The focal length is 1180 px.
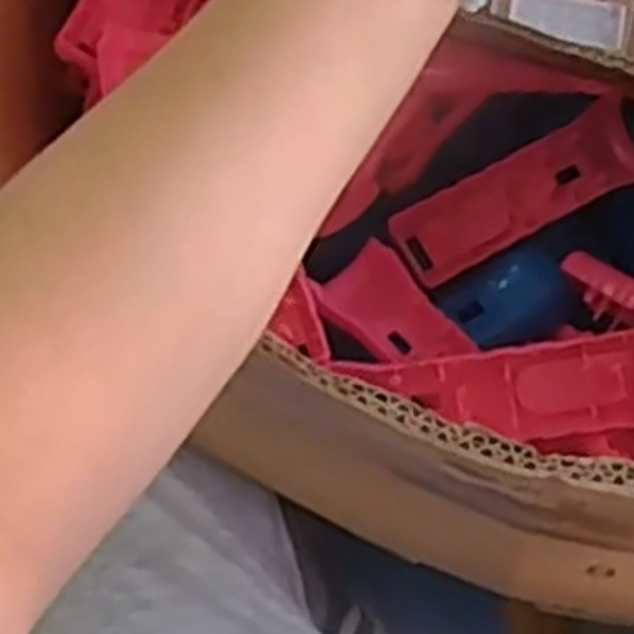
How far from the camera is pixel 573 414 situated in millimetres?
520

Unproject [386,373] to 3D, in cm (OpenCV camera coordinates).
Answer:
(3.2, 2.5, 53.7)

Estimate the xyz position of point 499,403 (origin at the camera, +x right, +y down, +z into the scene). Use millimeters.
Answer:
(82, 38, 530)

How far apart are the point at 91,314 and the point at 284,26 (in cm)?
9.2

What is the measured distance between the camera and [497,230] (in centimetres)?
61.5

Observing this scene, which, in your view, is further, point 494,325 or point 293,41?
point 494,325

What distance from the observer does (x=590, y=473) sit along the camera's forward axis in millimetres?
333

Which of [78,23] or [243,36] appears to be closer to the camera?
[243,36]

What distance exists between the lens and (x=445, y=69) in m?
0.60

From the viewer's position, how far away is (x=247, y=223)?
0.33 meters

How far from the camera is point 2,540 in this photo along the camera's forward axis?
1.019 ft

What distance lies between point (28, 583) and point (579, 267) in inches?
14.02

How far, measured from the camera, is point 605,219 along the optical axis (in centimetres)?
63.9

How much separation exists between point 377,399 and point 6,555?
0.345ft

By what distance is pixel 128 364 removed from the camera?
0.32m

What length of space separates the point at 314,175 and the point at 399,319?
26.2 cm

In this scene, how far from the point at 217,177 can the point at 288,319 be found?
0.770 feet

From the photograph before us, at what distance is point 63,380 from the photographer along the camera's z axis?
12.30 inches

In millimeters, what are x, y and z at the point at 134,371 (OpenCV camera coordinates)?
(-47, 14, 320)

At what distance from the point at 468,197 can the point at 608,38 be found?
0.457ft
